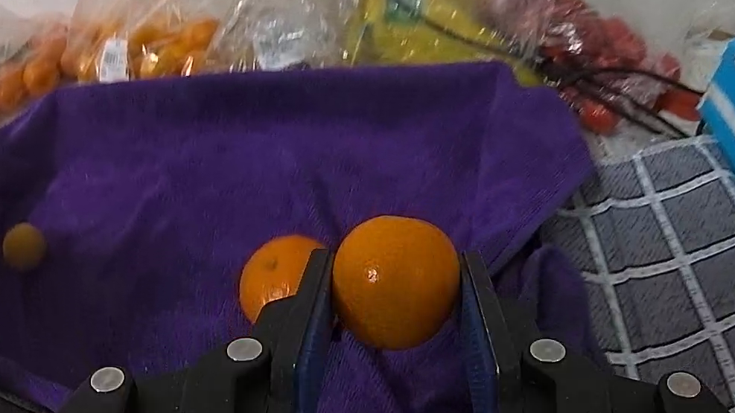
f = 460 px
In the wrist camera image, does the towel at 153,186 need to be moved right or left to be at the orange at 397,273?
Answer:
Right.
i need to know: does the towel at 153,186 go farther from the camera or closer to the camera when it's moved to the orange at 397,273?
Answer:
Closer.
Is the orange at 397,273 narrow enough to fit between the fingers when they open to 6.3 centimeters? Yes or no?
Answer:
Yes.
